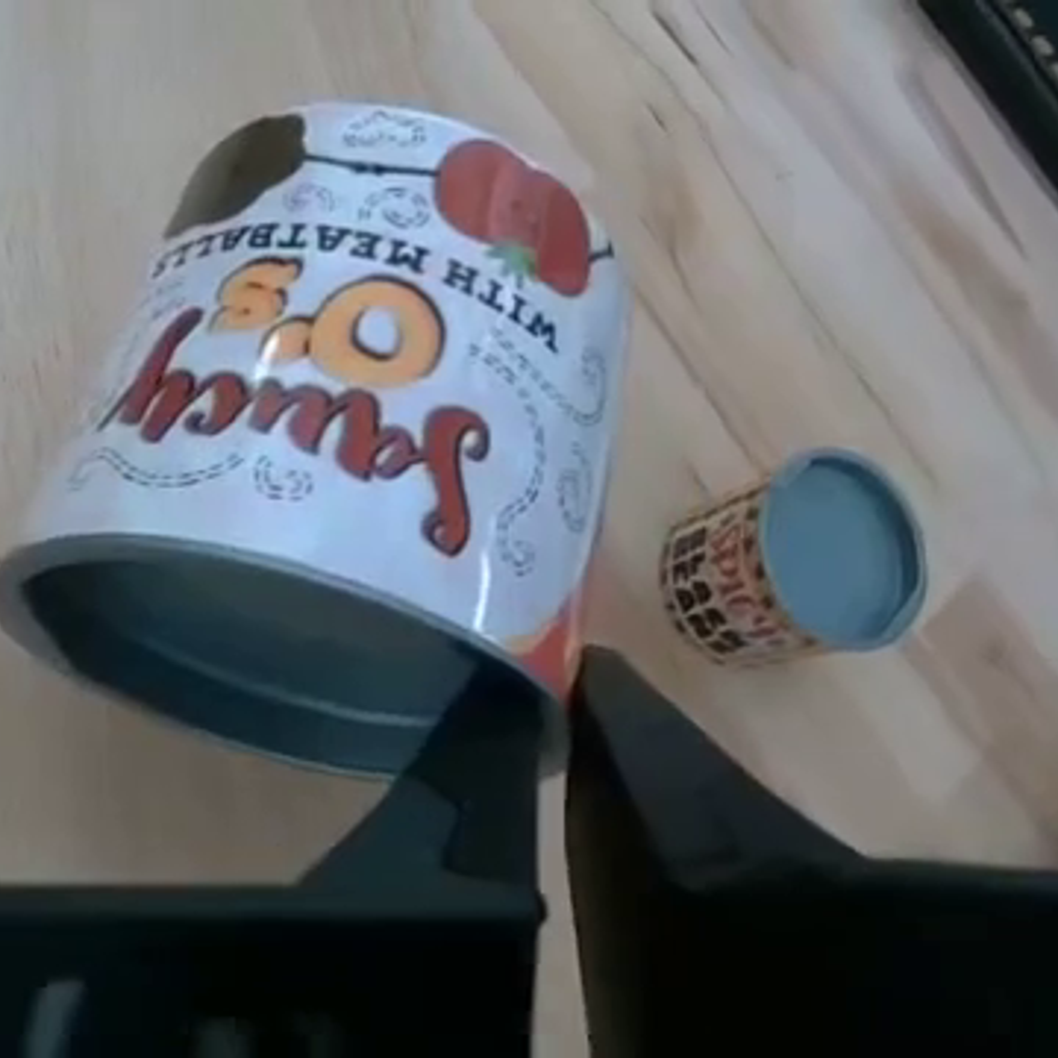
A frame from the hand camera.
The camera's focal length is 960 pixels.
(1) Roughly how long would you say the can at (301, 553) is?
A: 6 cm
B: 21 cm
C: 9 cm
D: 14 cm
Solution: C
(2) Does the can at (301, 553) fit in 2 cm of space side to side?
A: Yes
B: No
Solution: B
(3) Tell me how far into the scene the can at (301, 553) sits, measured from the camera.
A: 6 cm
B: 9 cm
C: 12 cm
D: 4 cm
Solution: B
